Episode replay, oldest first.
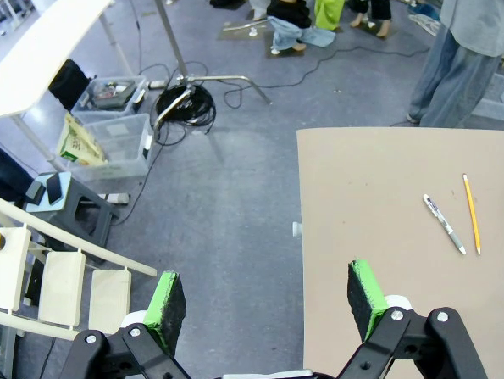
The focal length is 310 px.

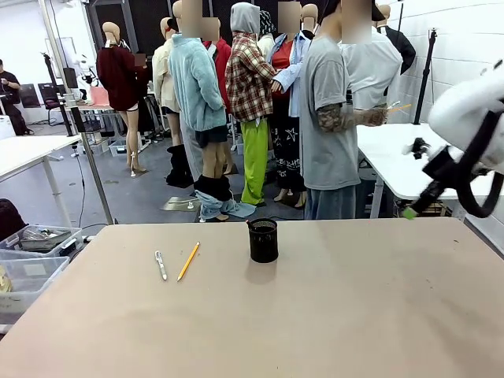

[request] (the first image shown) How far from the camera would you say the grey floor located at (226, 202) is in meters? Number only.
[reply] 1.6
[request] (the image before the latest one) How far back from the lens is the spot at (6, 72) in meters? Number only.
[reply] 1.1
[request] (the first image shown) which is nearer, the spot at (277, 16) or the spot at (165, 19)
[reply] spot at (165, 19)
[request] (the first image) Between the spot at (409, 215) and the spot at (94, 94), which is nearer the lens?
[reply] spot at (409, 215)
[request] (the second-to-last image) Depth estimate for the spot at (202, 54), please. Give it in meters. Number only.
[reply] 2.2
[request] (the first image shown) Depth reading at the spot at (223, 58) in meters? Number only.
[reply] 2.2
